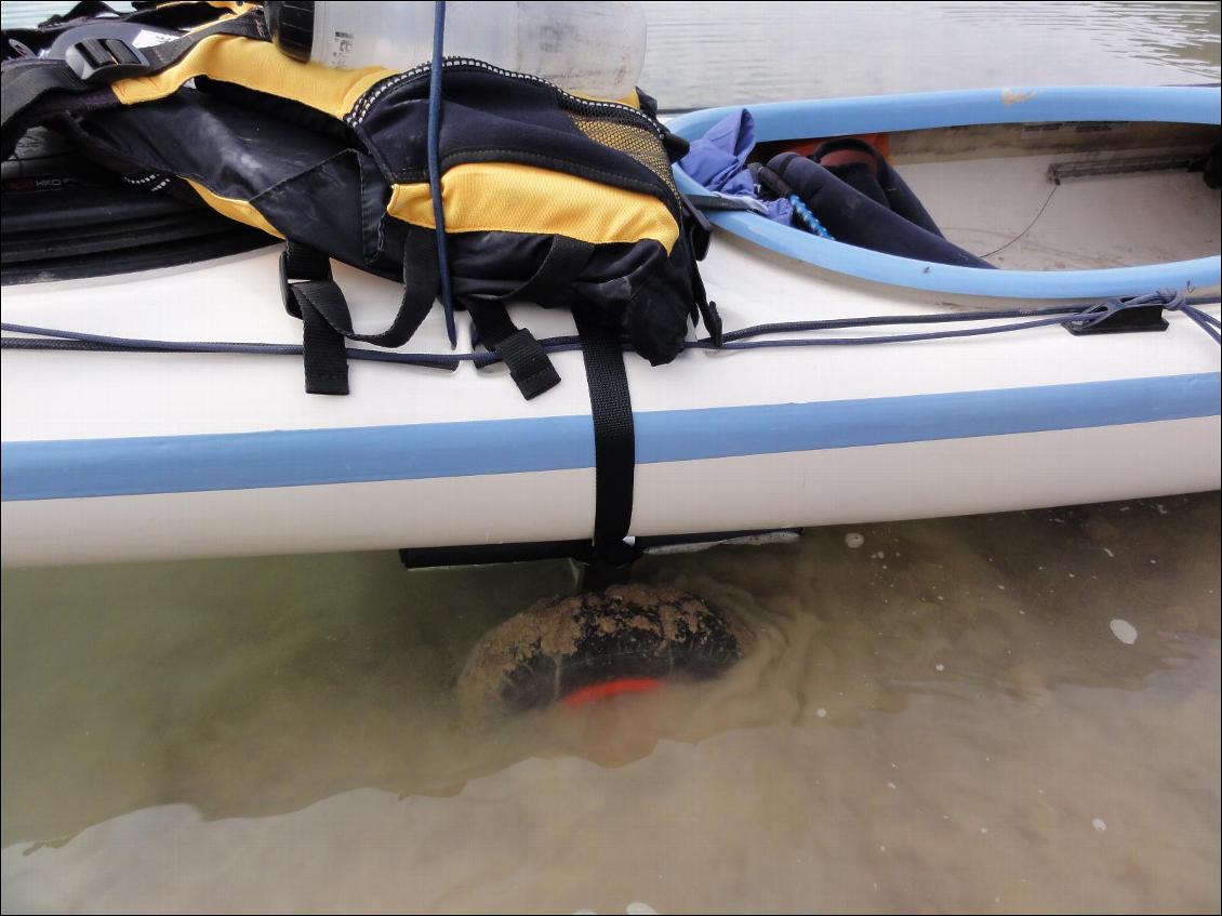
<question>Give the depth of the black nylon webbing strap located at (x=610, y=440) relative to the camera. Give it in inches.</question>
<answer>27.6 inches</answer>
<question>From where this photo was taken, how far away is the submerged wheel located at (x=598, y=649)? Give it in inches.</question>
<answer>34.7 inches</answer>
<question>What depth would a depth sensor at the camera report for the surface at (x=332, y=158)? Give it in inches.</question>
<answer>26.3 inches</answer>
<question>Estimate depth: the surface at (x=56, y=310). Give it in inches.</question>
<answer>26.3 inches</answer>
<question>Please tell me the depth of the surface at (x=370, y=525) as seen from the camera. Give it in inches.</question>
<answer>28.2 inches</answer>
<question>I'm wondering how far the black nylon webbing strap located at (x=610, y=440) is from the surface at (x=332, y=158). Give it in inches.</question>
<answer>10.1 inches</answer>
<question>The surface at (x=863, y=408) — depth? Give it in inches.</question>
<answer>29.0 inches</answer>
